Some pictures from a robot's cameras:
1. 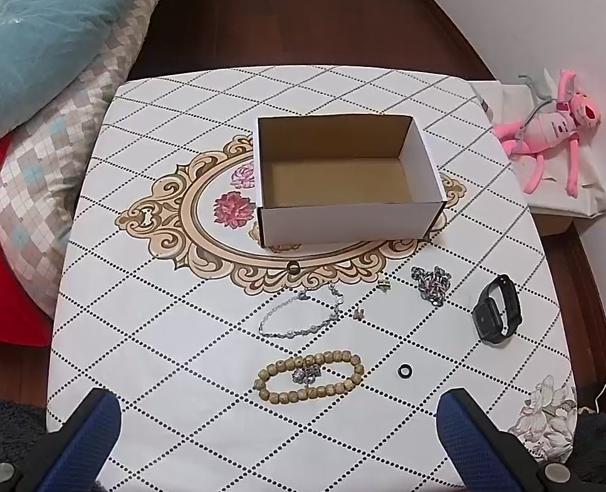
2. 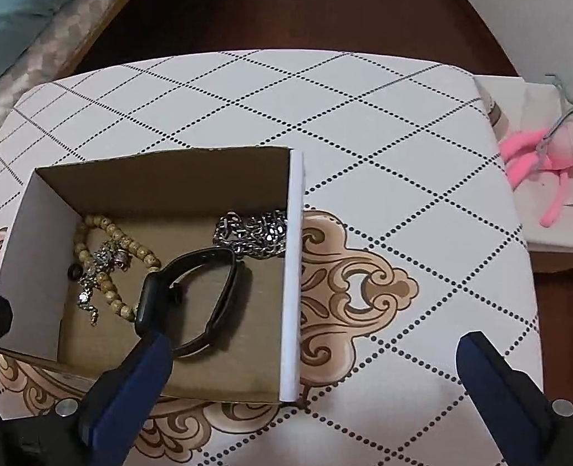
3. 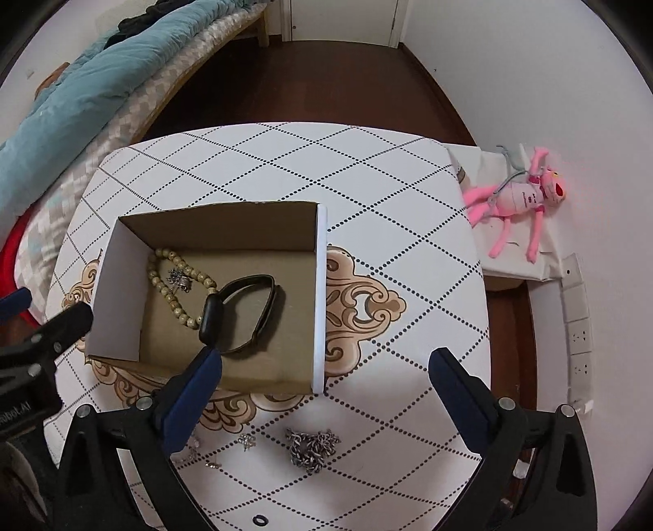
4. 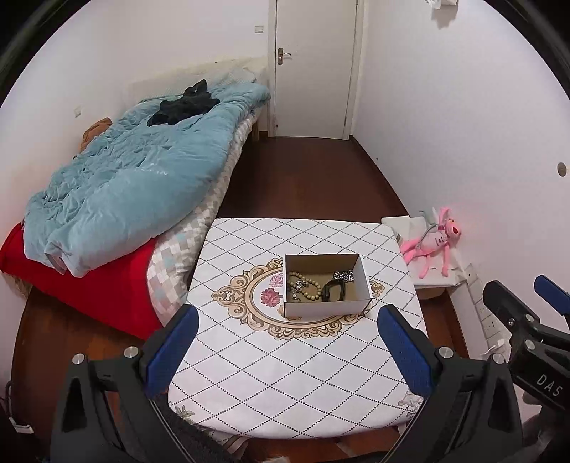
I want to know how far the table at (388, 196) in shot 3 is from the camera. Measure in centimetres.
25.3
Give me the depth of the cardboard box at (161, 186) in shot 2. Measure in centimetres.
20.0
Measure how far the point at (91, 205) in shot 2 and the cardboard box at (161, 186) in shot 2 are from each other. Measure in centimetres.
6.9
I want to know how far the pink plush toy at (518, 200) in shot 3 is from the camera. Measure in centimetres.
50.2
